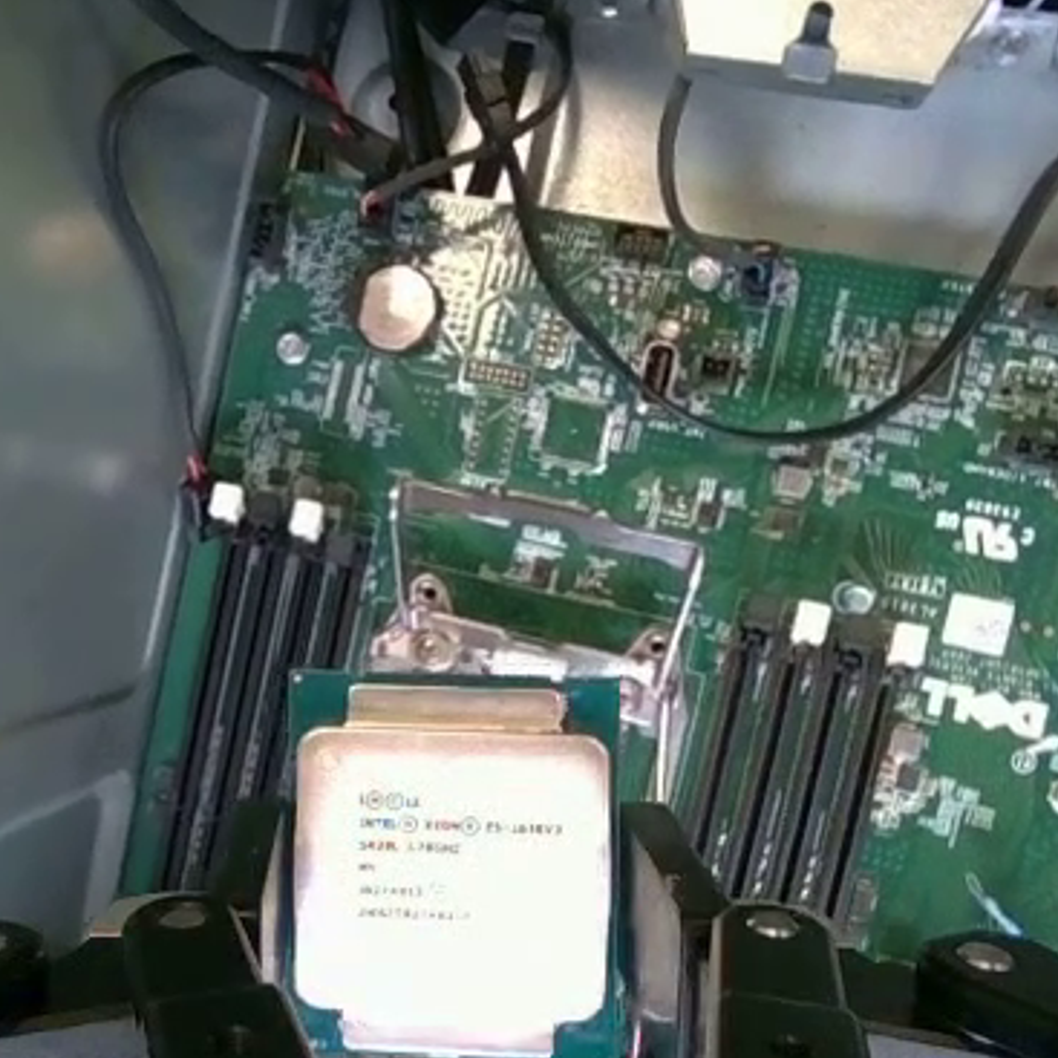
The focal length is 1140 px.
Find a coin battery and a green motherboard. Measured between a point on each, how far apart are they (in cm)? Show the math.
Coin battery: pixel (402, 298), depth ≈ 27.9 cm
Green motherboard: pixel (944, 407), depth ≈ 25.5 cm
Gap in the image plane ≈ 12.5 cm
Depth gap = 27.9 − 25.5 = 2.4 cm
Distance = √(gap in the image plane² + depth gap²) = √(12.5² + 2.4²) = 12.7 cm
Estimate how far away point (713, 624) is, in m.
0.27
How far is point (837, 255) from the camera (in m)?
0.27
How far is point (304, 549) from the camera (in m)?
0.28
